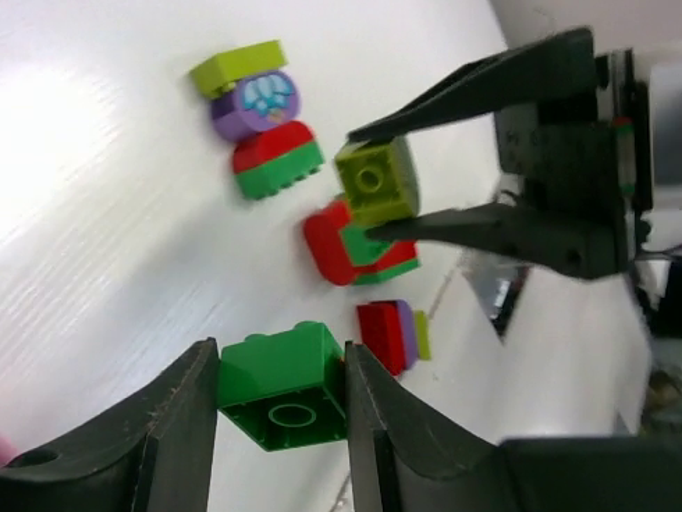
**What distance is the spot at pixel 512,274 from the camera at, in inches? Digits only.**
27.6

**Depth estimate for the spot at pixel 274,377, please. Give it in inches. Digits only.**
5.4

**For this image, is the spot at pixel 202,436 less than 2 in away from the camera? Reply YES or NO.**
NO.

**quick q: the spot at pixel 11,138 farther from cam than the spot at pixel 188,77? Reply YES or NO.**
NO.

